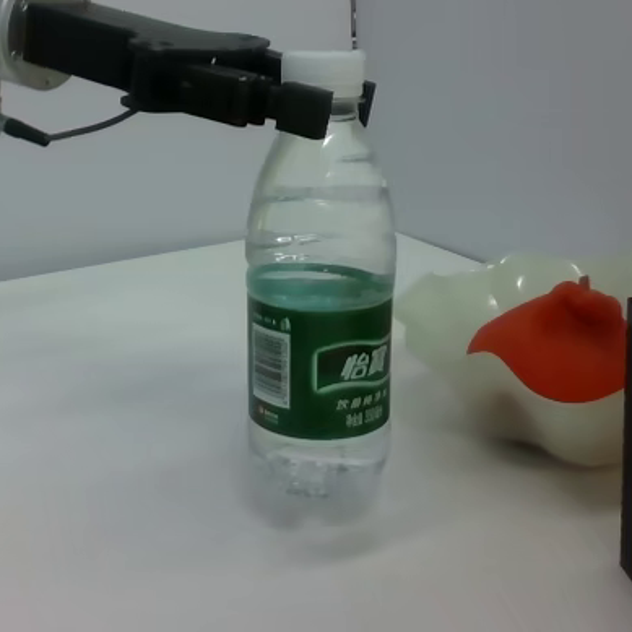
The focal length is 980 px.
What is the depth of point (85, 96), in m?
0.858
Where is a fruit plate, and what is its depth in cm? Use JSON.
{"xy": [442, 314], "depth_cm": 56.2}
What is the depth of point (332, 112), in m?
0.386
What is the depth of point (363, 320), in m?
0.396
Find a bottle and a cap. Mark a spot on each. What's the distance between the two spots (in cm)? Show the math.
Bottle: pixel (322, 242), depth ≈ 39.0 cm
Cap: pixel (337, 72), depth ≈ 38.2 cm
Offset in the image plane ≈ 6.6 cm
Depth offset = 39.0 - 38.2 = 0.8 cm
Straight-line distance = √(offset in the image plane² + depth offset²) = √(6.6² + 0.8²) = 6.6 cm
